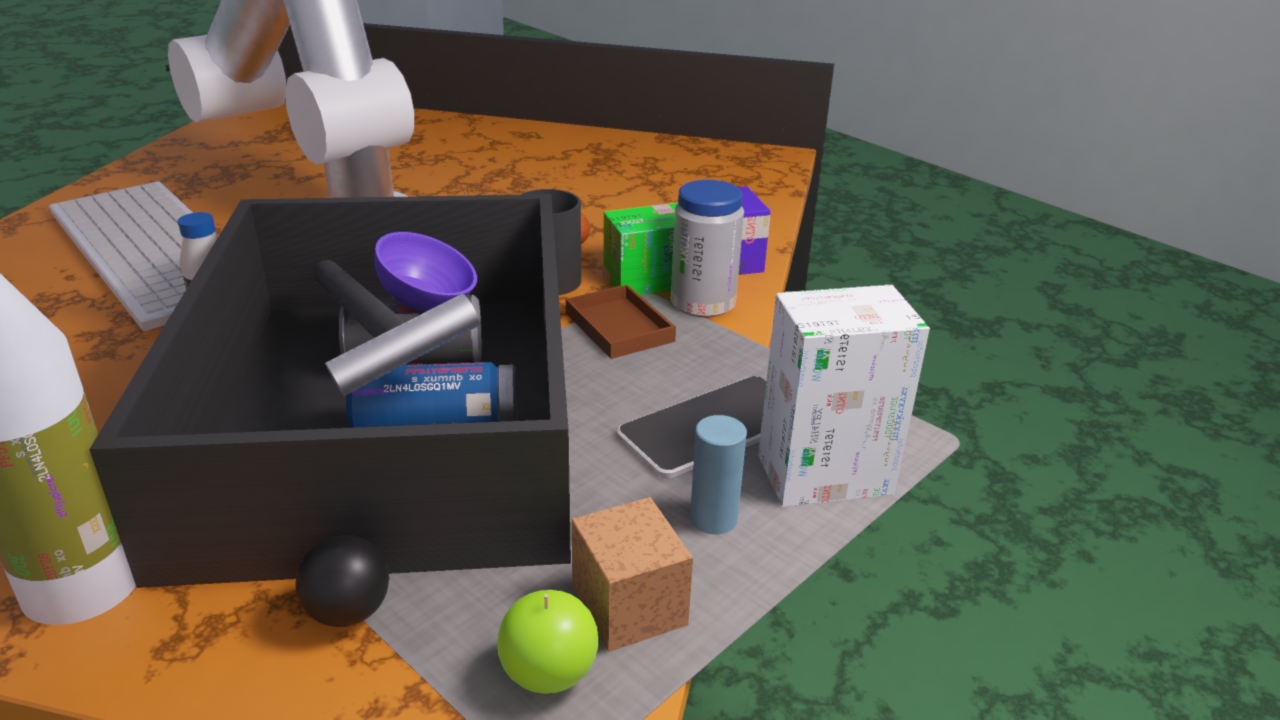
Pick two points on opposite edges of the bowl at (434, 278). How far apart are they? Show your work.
Actual size ≈ 9.0 cm
Edges: (375, 249), (467, 295)
Size in pixels = sqrt((467 - 375)^2 + (295 - 249)^2) = 103 px
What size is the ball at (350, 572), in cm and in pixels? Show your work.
Actual size ≈ 5.7 cm
Edges: (309, 614), (375, 548)
Size in pixels = sqrt((375 - 309)^2 + (614 - 548)^2) = 93 px
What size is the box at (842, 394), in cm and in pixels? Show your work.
Actual size ≈ 16.8 cm
Edges: (831, 500), (855, 288)
Size in pixels = sqrt((855 - 831)^2 + (500 - 288)^2) = 213 px
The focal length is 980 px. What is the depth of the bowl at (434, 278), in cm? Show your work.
Distance from the camera = focal length * actual size / size in pixels = 980 * 9.0 / 103 = 85.6 cm
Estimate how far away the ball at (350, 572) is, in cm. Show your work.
Distance from the camera = focal length * actual size / size in pixels = 980 * 5.7 / 93 = 60.1 cm
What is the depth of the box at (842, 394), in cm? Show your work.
Distance from the camera = focal length * actual size / size in pixels = 980 * 16.8 / 213 = 77.3 cm
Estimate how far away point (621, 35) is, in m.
4.33
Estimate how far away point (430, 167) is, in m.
1.36
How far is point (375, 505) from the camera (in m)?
0.66
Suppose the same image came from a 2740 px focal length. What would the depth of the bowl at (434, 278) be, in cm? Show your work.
Distance from the camera = focal length * actual size / size in pixels = 2740 * 9.0 / 103 = 239.4 cm
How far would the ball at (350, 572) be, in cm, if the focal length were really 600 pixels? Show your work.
Distance from the camera = focal length * actual size / size in pixels = 600 * 5.7 / 93 = 36.8 cm
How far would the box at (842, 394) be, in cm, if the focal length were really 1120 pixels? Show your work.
Distance from the camera = focal length * actual size / size in pixels = 1120 * 16.8 / 213 = 88.3 cm
